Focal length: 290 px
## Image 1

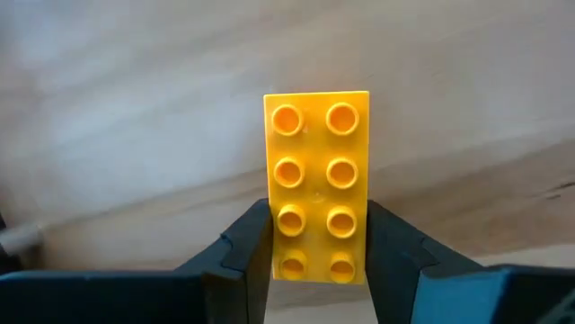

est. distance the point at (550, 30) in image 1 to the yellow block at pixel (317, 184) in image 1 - 0.095 m.
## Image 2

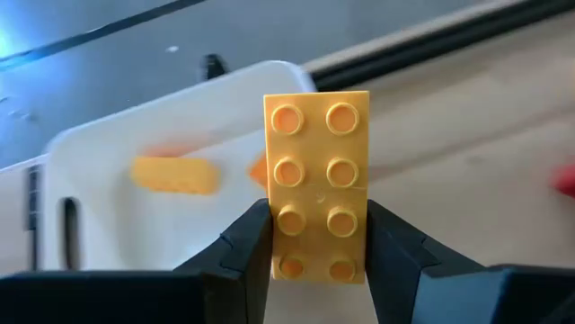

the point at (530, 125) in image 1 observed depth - 0.104 m.
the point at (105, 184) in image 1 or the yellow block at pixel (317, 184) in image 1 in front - The yellow block at pixel (317, 184) in image 1.
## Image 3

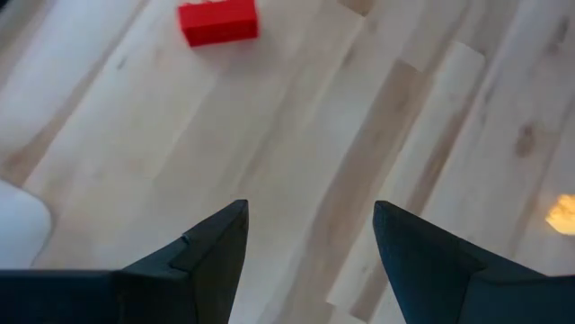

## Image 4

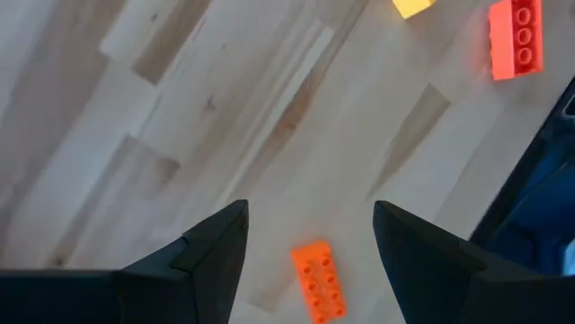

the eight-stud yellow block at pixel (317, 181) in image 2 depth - 0.089 m.
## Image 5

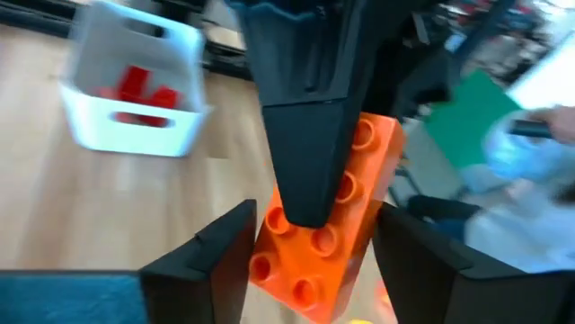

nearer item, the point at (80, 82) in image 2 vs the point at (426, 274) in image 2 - The point at (426, 274) in image 2.
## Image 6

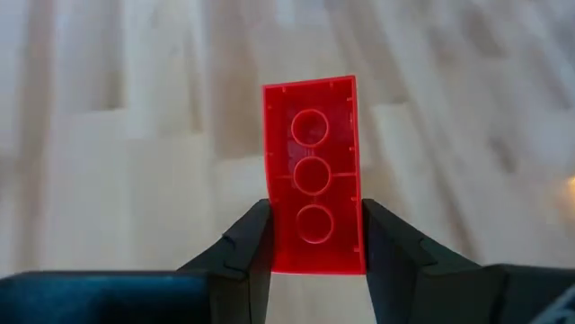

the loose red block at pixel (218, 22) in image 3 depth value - 0.231 m.
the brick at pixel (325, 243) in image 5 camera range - 0.088 m.
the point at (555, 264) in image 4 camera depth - 0.321 m.
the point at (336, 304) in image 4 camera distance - 0.250 m.
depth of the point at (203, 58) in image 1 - 0.123 m.
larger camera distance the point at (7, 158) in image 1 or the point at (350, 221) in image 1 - The point at (7, 158) in image 1.
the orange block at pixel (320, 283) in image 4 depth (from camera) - 0.245 m.
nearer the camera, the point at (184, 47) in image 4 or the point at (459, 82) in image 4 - The point at (184, 47) in image 4.
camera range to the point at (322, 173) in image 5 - 0.080 m.
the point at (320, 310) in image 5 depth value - 0.086 m.
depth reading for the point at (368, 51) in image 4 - 0.240 m.
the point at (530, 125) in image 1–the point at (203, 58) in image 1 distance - 0.128 m.
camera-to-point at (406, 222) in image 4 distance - 0.087 m.
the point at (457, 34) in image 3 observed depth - 0.286 m.
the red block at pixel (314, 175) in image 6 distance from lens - 0.099 m.
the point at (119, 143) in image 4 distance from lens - 0.210 m.
